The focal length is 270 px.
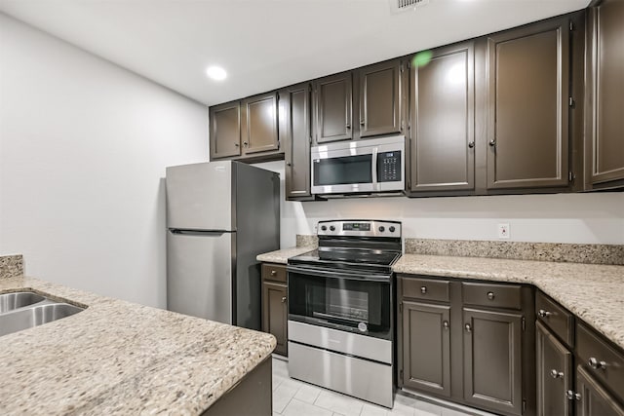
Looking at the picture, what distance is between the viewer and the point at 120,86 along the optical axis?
2143 mm

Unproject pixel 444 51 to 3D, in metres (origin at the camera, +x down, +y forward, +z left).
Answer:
(-1.13, 1.91, -0.95)

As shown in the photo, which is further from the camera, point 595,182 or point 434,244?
point 434,244

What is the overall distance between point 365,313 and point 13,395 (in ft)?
5.31

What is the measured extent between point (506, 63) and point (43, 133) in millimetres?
3053

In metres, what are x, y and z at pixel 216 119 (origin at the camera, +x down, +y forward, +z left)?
(-0.97, 2.91, 1.04)

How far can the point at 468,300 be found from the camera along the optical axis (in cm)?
159

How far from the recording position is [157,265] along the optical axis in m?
2.40

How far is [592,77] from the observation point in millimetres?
1519

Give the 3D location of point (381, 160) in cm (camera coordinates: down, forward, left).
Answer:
(-37, 205, -54)

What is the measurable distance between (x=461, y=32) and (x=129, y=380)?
93.8 inches

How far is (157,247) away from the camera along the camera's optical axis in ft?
7.89

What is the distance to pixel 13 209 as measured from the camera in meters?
1.59

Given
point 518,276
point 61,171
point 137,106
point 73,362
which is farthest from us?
point 137,106

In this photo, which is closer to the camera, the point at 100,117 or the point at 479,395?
the point at 479,395

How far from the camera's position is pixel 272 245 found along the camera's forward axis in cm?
261

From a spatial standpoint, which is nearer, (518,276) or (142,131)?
(518,276)

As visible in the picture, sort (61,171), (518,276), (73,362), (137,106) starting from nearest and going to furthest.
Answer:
(73,362) < (518,276) < (61,171) < (137,106)

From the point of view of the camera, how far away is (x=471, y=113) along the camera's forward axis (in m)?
1.85

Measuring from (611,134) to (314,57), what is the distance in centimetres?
184

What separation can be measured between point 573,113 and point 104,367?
2478 millimetres

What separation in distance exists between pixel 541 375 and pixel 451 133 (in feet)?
4.92

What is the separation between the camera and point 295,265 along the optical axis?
1998 mm
